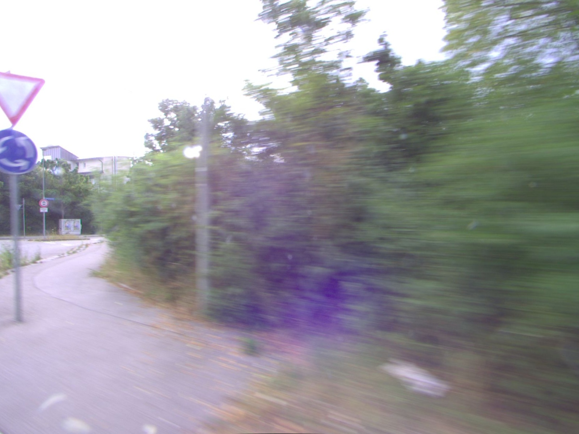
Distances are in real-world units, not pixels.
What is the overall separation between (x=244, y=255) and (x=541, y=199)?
10.3 ft

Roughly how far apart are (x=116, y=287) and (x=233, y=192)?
3800mm

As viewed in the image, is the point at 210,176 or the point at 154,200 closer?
the point at 210,176

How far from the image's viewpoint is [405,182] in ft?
13.6

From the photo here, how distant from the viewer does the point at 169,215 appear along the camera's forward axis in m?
5.93

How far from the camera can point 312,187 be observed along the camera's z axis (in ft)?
14.6

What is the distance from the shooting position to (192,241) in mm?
5819

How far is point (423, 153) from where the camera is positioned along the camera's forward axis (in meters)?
5.84

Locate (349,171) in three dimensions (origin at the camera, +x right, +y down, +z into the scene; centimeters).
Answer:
(73, -53, 441)

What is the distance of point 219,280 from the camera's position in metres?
5.12

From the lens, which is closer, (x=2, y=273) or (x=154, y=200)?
(x=154, y=200)

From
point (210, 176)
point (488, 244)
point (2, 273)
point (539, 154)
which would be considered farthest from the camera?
point (2, 273)

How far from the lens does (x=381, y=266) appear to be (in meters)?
3.81

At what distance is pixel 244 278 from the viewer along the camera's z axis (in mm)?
4556

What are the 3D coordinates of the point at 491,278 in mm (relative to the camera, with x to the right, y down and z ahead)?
(1622, 478, 2908)

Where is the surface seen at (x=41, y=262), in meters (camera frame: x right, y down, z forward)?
(-8.21, 1.43, 11.47)

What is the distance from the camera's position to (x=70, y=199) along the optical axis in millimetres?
35365

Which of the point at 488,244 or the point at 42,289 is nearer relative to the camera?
the point at 488,244

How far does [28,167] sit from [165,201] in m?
1.88

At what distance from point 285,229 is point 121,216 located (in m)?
3.79

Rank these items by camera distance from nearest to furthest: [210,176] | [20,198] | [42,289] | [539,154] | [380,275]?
[539,154] → [380,275] → [210,176] → [42,289] → [20,198]

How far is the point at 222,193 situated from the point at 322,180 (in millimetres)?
1456

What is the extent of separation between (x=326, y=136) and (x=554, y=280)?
148 inches
